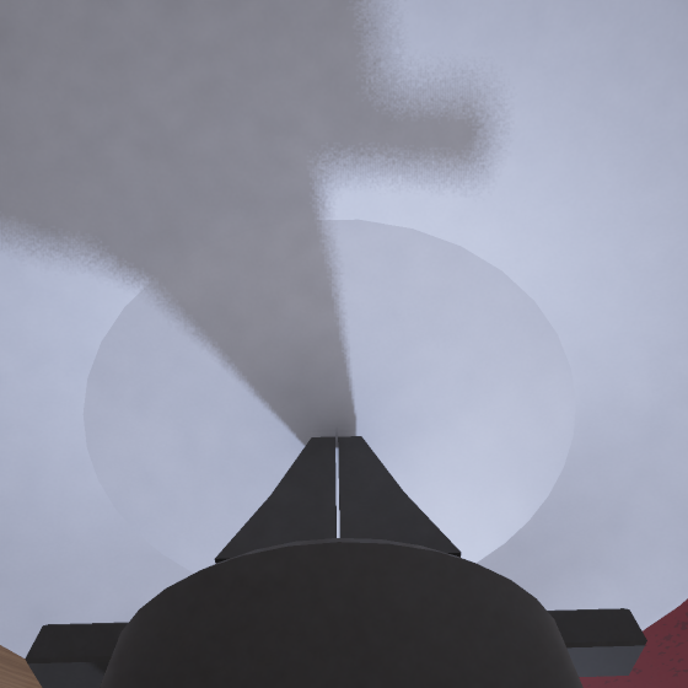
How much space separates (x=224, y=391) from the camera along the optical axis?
11.2 cm

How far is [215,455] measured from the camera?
12.2 centimetres

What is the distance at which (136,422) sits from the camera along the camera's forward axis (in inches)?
4.56

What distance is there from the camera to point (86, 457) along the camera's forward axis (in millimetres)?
120

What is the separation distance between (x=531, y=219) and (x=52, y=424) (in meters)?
0.118

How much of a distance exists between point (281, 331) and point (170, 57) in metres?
0.055

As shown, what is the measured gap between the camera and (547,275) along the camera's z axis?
99 millimetres

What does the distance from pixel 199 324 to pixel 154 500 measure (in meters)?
0.058

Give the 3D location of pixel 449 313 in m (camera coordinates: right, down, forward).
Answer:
(0.024, -0.007, 0.104)

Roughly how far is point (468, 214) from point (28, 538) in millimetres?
137

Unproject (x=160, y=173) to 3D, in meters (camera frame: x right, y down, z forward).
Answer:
(-0.033, -0.030, 0.082)

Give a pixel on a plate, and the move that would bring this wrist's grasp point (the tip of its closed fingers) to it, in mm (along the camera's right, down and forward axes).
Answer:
(342, 285), offset (1, -40, -20)

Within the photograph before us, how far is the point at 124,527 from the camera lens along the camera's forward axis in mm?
133

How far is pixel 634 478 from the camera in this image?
124 millimetres

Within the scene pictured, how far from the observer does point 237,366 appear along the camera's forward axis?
109 mm
